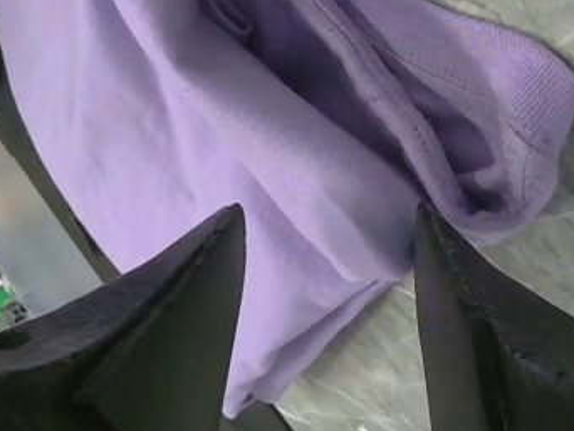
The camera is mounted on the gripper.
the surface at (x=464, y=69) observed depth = 0.16 m
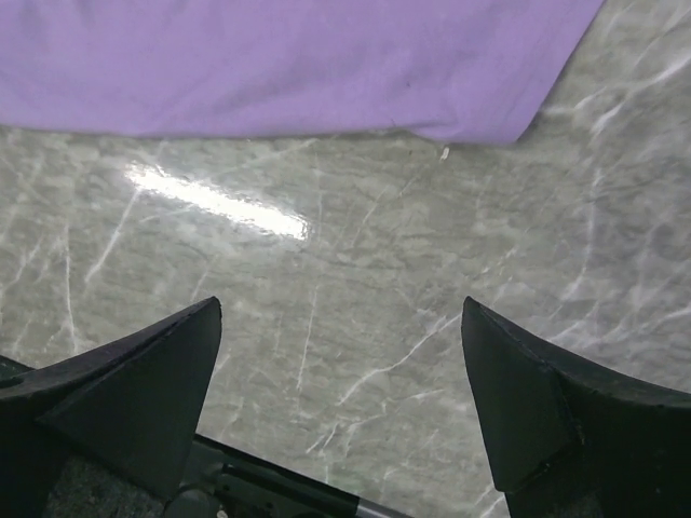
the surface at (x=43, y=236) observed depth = 0.34 m
